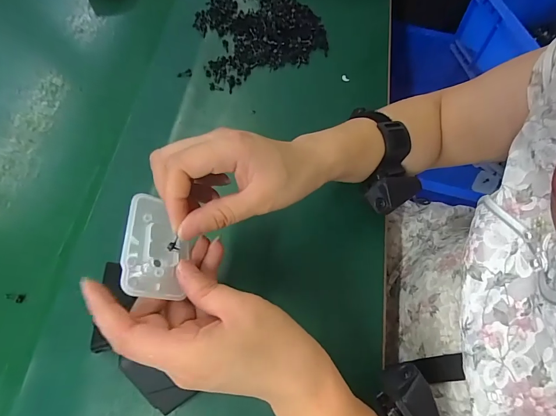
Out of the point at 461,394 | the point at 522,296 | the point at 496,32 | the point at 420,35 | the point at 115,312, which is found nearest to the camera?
the point at 115,312

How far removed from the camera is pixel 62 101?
42.1 centimetres

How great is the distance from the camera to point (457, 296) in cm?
33.4

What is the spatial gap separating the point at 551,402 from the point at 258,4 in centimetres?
52.3

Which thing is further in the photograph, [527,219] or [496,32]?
[496,32]

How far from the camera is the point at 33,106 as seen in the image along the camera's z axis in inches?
16.45

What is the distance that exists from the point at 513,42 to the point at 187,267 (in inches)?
26.62

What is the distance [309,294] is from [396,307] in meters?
0.168

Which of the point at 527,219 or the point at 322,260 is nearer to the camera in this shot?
the point at 527,219

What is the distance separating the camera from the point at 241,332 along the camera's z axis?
193mm

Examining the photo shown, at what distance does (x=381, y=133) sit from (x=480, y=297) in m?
0.159

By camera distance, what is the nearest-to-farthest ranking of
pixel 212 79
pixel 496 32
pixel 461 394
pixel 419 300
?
pixel 461 394, pixel 419 300, pixel 212 79, pixel 496 32

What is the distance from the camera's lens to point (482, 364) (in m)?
0.226

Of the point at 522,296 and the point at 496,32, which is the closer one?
the point at 522,296

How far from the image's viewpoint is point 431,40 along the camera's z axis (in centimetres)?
68.7

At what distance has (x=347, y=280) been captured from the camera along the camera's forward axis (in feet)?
1.047

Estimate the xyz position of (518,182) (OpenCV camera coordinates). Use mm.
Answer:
(187, -20, 251)

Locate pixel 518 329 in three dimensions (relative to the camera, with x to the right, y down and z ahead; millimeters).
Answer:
(164, 83, 220)

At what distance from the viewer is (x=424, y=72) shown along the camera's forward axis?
722 mm

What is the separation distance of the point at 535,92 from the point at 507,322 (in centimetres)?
17.5

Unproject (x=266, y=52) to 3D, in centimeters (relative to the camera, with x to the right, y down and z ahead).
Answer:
(-1.3, -19.9, 44.2)

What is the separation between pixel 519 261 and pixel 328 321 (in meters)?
0.161

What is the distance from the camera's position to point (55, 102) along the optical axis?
0.421 metres
